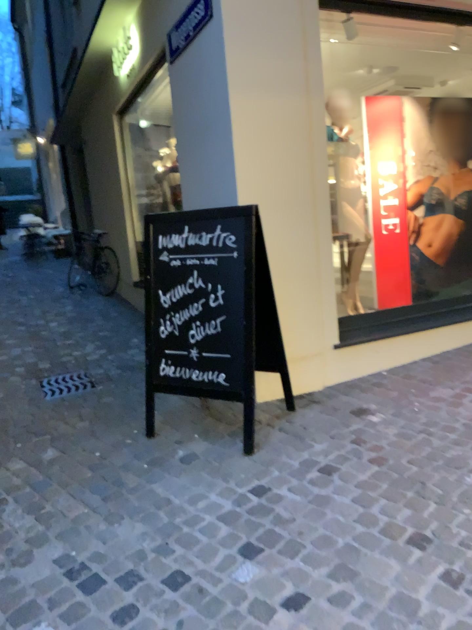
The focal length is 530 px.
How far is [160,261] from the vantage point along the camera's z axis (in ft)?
9.45

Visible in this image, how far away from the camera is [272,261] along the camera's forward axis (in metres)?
3.22

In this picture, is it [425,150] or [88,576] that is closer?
[88,576]

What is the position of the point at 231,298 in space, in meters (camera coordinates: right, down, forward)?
(-0.02, -0.05, 2.64)

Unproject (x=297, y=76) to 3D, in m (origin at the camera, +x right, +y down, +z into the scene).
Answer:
(0.38, -1.40, 3.19)

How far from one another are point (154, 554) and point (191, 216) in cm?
162

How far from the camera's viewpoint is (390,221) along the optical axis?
456cm

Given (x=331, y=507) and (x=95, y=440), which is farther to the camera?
(x=95, y=440)

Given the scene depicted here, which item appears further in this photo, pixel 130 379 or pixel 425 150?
pixel 425 150

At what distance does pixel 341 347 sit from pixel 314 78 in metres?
1.71

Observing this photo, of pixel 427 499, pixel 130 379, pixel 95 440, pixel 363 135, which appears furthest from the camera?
pixel 363 135

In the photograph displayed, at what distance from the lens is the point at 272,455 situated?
259 centimetres

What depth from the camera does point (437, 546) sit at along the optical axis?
71.8 inches

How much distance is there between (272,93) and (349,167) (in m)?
1.30

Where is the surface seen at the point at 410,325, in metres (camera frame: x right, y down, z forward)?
(1.28, 0.12, 3.84)

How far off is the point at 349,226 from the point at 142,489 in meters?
2.62

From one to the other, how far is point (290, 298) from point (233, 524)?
62.2 inches

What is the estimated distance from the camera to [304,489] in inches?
89.0

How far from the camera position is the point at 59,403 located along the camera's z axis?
3.54 meters

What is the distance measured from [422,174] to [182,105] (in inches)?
87.4

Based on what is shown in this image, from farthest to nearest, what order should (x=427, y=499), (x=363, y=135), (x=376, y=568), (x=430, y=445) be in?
(x=363, y=135), (x=430, y=445), (x=427, y=499), (x=376, y=568)

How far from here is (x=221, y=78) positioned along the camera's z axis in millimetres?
3072

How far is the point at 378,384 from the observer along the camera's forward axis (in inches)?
136
